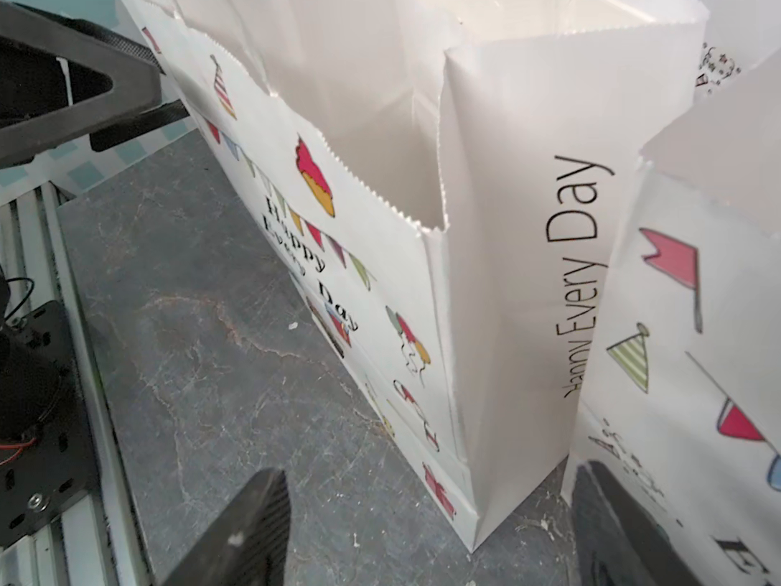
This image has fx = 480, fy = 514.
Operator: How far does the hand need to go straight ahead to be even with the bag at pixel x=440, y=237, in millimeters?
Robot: 30
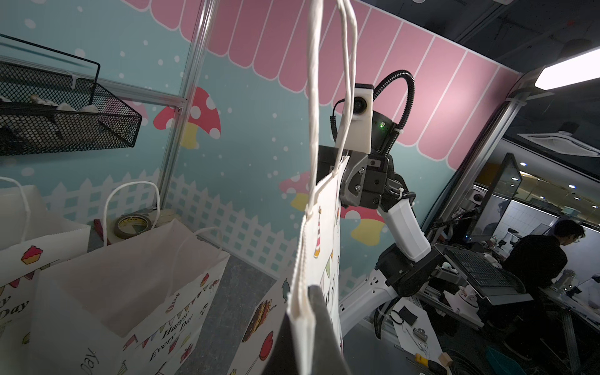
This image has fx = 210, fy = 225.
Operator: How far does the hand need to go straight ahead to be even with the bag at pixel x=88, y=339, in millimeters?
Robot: 80
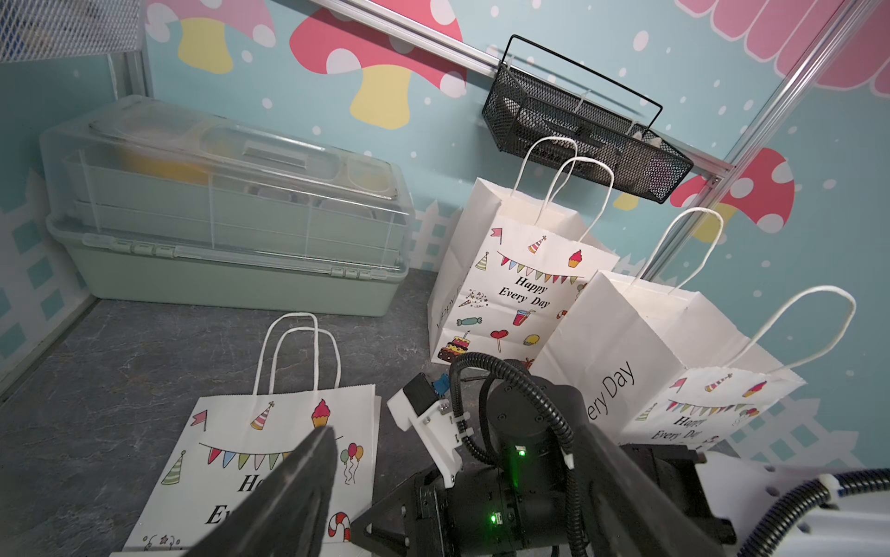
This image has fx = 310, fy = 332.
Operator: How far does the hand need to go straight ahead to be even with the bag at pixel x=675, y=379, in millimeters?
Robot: 153
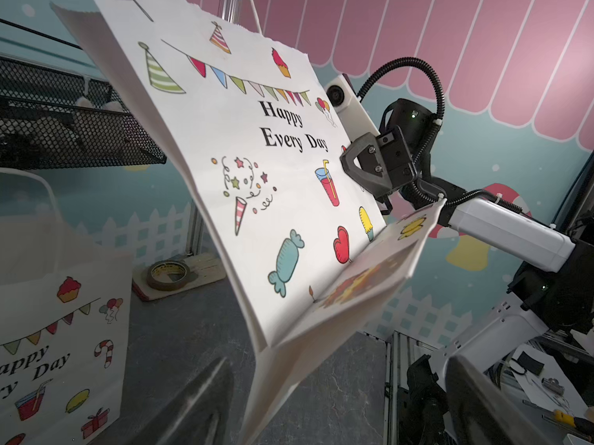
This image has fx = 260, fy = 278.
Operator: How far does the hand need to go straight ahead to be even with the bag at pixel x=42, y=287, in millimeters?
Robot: 140
